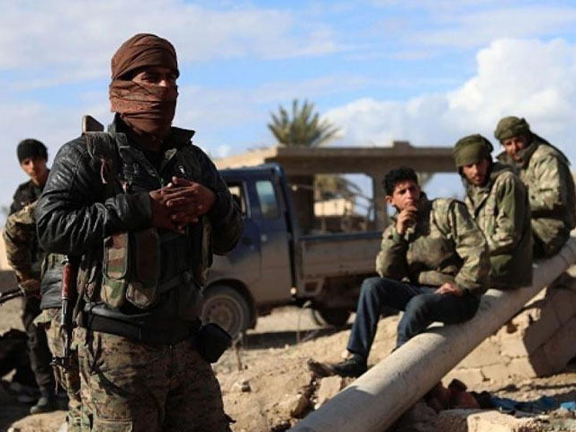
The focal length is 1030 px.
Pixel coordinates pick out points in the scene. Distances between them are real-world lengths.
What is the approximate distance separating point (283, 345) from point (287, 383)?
520 cm

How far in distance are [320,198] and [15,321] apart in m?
6.43

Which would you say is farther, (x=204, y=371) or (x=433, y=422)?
(x=433, y=422)

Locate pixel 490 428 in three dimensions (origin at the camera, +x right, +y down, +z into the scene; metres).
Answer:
(1.03, 1.09, 5.27)

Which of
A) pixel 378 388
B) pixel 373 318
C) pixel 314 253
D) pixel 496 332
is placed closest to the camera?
pixel 378 388

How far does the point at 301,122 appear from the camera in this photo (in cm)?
3195

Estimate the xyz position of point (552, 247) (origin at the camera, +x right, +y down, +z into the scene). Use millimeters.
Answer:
(2111, 248, 8213)

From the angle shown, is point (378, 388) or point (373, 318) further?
point (373, 318)

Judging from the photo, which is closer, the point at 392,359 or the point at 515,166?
the point at 392,359

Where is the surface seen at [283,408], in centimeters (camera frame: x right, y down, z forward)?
(-2, 115, 619)

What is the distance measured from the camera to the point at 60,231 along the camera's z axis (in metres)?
3.39

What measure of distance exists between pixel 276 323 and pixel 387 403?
9203 mm

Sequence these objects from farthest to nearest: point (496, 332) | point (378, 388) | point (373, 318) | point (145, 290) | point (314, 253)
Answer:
point (314, 253) > point (496, 332) > point (373, 318) > point (378, 388) > point (145, 290)

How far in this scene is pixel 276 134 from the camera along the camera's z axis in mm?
32083

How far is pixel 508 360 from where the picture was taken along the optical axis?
25.8 ft

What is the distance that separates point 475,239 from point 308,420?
2.06 m

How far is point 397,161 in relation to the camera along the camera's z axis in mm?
18767

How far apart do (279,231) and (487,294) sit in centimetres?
447

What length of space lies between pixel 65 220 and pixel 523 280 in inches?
183

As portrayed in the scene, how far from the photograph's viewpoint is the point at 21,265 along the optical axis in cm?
566

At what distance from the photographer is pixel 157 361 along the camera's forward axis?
348 centimetres

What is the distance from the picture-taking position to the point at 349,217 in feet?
53.2

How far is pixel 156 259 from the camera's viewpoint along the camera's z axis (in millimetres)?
3419
